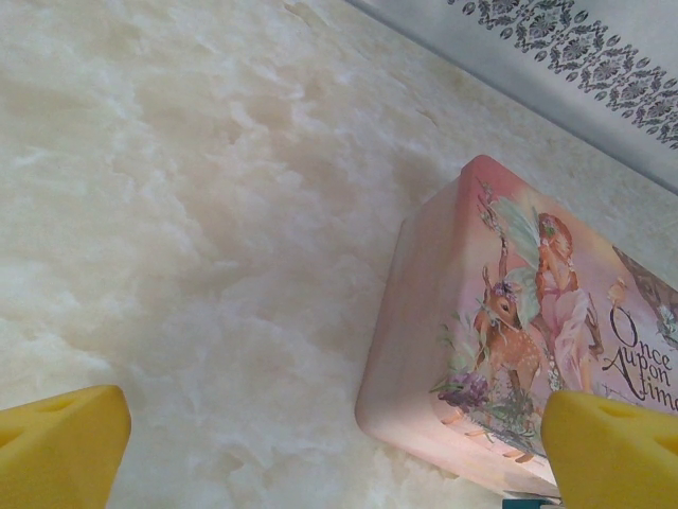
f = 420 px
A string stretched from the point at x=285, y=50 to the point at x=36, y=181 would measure 9 inches.
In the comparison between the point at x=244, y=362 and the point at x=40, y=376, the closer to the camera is the point at x=40, y=376.
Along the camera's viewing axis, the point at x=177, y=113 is 11 inches out.
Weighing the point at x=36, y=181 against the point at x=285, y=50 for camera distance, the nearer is the point at x=36, y=181.
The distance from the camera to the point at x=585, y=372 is 9 inches.
